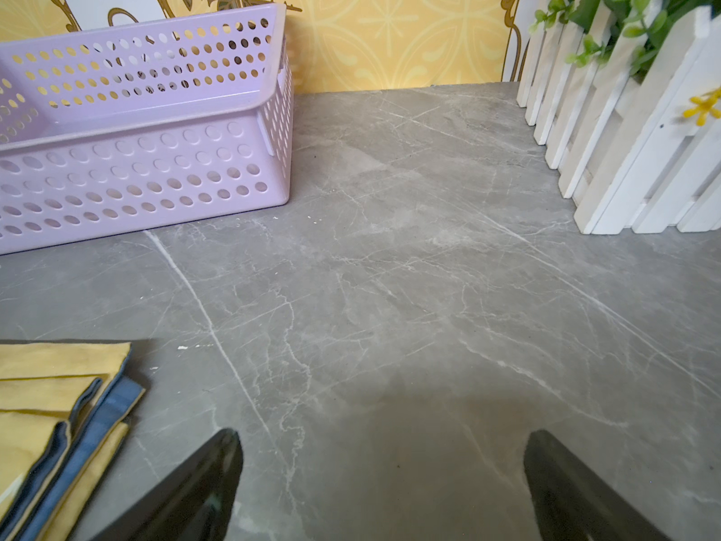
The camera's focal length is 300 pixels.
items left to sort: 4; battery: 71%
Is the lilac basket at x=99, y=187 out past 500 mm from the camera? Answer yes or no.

No

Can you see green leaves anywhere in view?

Yes, there are green leaves at the top right.

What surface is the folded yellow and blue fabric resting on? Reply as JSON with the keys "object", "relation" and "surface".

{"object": "folded yellow and blue fabric", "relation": "on", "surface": "grey marbled surface"}

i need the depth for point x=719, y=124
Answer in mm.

145 mm

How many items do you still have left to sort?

I have 4 items left to sort.

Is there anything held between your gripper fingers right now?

No, nothing.

